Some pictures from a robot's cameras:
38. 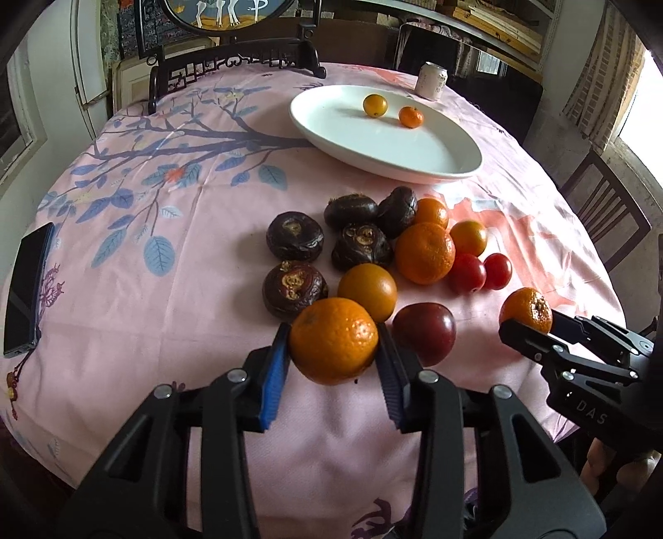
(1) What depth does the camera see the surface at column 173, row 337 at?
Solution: 13.8 cm
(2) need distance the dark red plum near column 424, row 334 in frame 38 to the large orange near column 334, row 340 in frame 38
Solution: 6.1 cm
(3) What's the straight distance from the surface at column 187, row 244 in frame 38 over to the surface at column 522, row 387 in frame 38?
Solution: 28.3 cm
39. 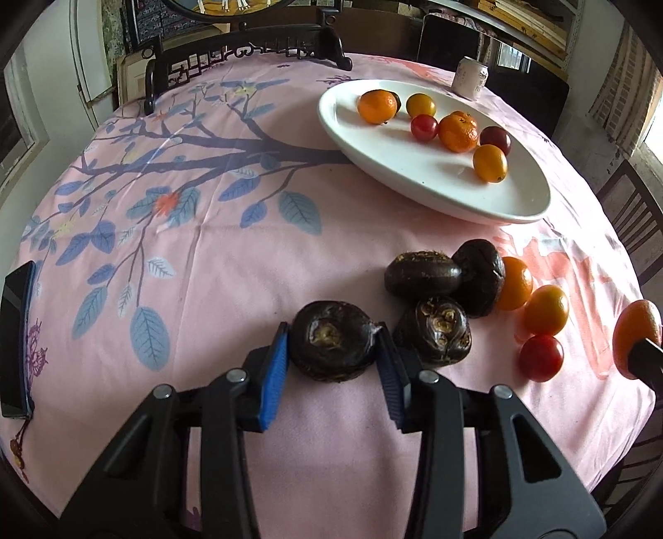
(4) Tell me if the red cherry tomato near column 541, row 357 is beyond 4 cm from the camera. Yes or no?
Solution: Yes
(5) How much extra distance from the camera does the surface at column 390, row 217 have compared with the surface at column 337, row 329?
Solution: 6.8 cm
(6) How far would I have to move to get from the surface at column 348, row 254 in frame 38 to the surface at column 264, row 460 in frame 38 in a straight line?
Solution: 14.0 cm
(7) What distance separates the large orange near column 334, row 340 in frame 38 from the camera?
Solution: 9.8 cm
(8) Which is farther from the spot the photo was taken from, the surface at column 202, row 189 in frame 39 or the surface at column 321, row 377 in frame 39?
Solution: The surface at column 202, row 189 in frame 39
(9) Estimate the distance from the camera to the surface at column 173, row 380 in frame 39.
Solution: 10.6 cm
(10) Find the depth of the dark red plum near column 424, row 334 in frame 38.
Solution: 13.1 cm
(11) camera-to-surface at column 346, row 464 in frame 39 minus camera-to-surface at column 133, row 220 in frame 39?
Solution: -6.7 cm
